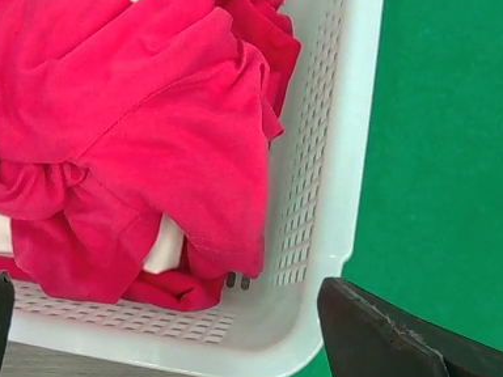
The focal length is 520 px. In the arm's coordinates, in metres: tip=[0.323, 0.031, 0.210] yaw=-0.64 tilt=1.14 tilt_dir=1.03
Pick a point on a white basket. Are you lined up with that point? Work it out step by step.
White basket: at (261, 337)
Where the gripper would land if lowered straight down: (226, 318)
Gap right in the image ≈ 0.020 m
Gap up in the image ≈ -0.011 m
Image right, in the arm's axes = (cos(yaw), sin(yaw)) = (cos(-0.64), sin(-0.64)) = (0.802, -0.597)
Image up, in the arm's axes = (-sin(yaw), cos(yaw)) = (0.597, 0.802)
Move = gap right × image right + gap up × image up = 0.020 × (0.802, -0.597) + (-0.011) × (0.597, 0.802) = (0.009, -0.021) m
Goal = tip + move = (0.323, 0.031) + (0.009, -0.021) = (0.332, 0.010) m
Length of the move = √(0.009² + (-0.021)²) = 0.023 m
Lined up (within 0.02 m)? 0.023 ≥ 0.02, so no
